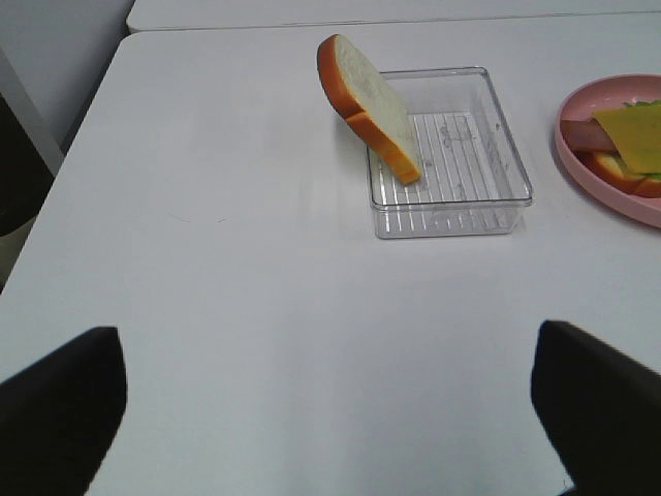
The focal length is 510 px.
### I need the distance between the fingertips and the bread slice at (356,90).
That's about 0.348 m.

